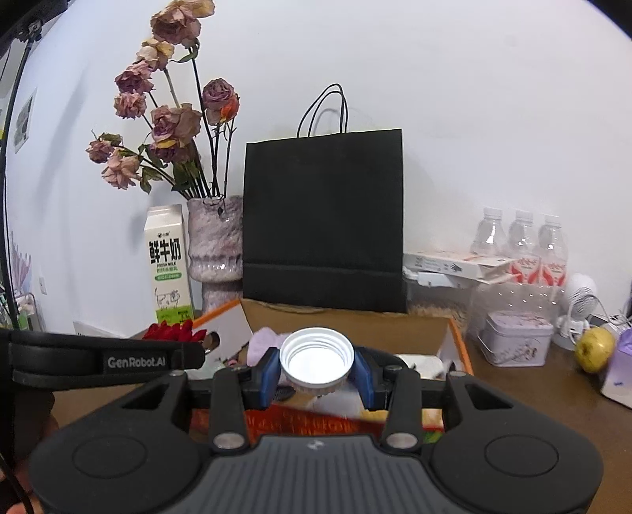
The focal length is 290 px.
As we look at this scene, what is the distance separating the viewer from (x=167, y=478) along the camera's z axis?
40mm

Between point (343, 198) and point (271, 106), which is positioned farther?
point (271, 106)

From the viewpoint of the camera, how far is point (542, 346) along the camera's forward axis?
1.113 ft

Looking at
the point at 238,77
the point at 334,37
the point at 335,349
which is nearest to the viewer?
the point at 335,349

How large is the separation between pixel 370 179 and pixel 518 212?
273mm

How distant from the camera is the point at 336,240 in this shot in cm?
42.0

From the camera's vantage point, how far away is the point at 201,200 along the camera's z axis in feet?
1.483

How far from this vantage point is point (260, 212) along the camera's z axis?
44.7cm

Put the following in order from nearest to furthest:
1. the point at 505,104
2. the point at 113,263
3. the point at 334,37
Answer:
the point at 505,104
the point at 334,37
the point at 113,263

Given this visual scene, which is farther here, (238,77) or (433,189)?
(238,77)

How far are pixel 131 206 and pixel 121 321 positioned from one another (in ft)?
1.240

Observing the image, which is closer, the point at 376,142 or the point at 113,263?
the point at 376,142

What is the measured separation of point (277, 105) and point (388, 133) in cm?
27.7

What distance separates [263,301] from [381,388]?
0.393 meters

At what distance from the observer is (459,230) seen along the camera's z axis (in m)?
0.467

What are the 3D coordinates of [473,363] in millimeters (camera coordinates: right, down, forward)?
(228, 114, 378)

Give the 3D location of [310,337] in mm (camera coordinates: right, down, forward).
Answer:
(-4, 27, 152)

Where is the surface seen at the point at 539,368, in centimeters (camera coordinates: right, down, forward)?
(33.4, 12.5, 33.6)

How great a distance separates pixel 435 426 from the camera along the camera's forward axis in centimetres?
17.3

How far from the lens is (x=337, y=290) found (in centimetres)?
43.3

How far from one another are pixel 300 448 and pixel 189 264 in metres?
0.508

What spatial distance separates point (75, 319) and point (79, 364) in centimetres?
125.8

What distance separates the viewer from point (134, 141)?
626 millimetres
